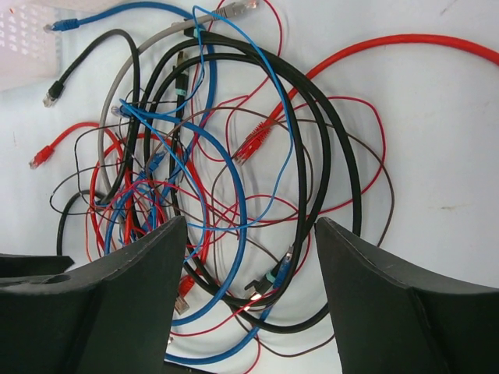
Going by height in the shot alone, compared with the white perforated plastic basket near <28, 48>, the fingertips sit lower.
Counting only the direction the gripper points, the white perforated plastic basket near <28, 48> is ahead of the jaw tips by 27.7 cm.
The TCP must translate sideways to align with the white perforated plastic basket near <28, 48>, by 26.7 cm to the left.
